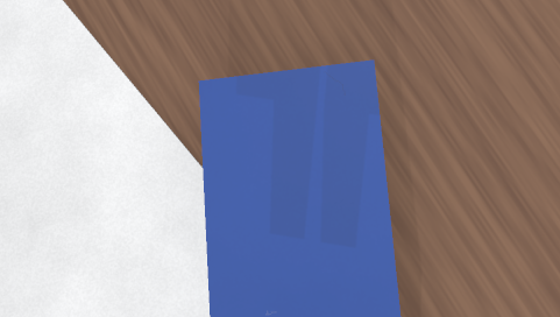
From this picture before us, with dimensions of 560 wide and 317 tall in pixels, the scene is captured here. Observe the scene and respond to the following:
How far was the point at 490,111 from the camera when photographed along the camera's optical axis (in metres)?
0.147

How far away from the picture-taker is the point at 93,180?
0.547 ft

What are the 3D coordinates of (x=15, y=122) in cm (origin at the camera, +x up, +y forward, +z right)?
(1.1, 17.6, -8.0)

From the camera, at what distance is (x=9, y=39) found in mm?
182

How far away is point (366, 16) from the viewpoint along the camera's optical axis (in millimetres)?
160

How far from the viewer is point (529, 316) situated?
13.5 centimetres

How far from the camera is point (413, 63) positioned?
155 mm

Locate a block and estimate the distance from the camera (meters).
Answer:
(302, 226), 0.128 meters

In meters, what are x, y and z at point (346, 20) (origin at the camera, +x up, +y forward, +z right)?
(0.041, 0.161, 0.020)

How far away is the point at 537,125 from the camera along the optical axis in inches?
5.67

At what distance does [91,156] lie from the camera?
16.8 centimetres
